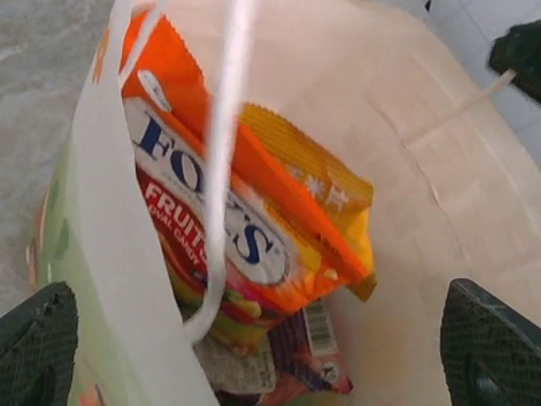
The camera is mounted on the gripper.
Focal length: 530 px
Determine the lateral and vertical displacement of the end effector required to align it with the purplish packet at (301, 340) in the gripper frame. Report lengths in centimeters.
2.6 cm right, 17.2 cm down.
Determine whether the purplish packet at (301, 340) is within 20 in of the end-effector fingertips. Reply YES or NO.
YES.
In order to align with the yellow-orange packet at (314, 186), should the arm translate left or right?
Right.
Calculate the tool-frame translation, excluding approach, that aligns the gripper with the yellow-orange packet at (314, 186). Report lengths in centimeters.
2.1 cm right, 3.4 cm down.
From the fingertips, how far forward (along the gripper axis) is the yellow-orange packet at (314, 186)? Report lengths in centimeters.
9.1 cm.
